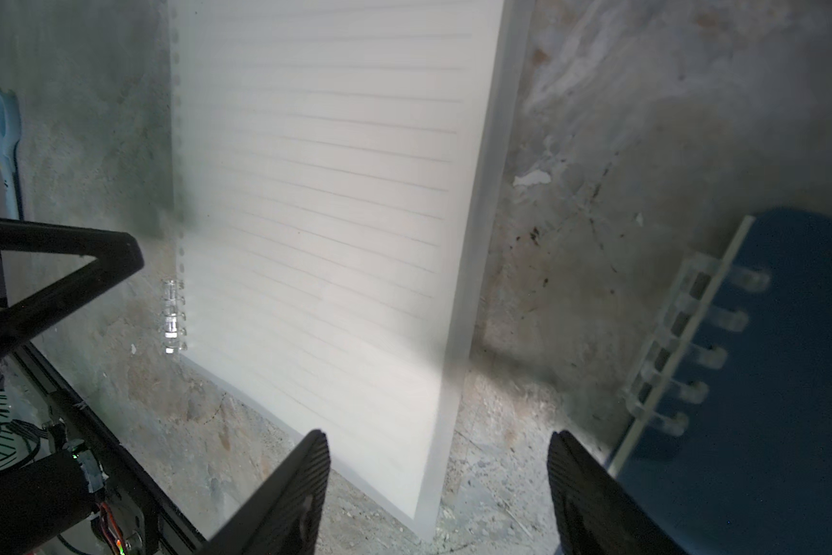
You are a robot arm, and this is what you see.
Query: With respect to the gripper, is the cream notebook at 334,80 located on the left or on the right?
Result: Left.
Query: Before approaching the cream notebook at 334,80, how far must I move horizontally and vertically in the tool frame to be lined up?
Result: 0.040 m to the left, 0.092 m up.
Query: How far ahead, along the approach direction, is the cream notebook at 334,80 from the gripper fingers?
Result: ~0.084 m.
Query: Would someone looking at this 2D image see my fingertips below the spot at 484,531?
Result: No.
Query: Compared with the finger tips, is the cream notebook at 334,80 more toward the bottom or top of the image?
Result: Top.
